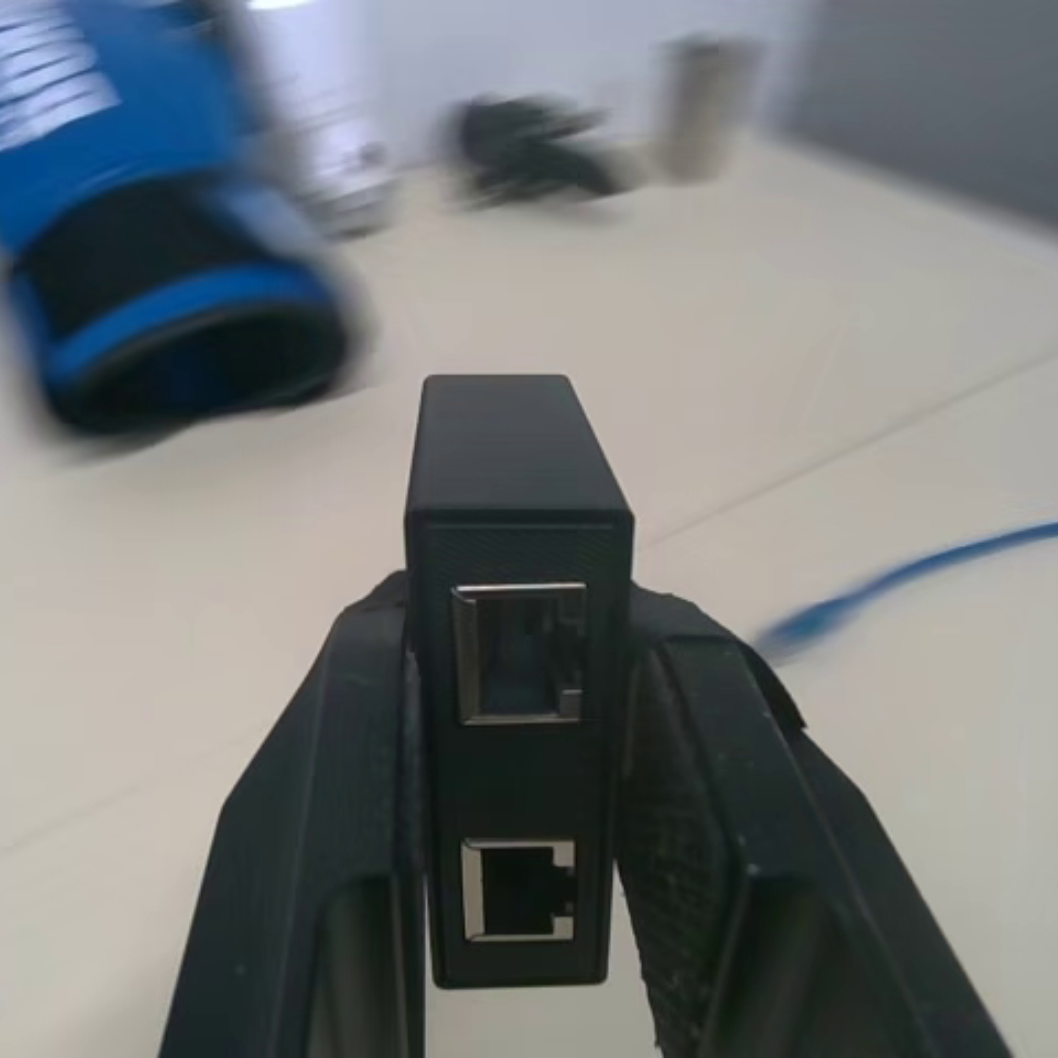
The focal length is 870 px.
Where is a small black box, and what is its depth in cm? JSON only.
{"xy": [516, 508], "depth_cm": 7.2}
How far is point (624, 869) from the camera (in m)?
0.079
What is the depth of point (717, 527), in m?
0.319
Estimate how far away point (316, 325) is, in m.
0.355
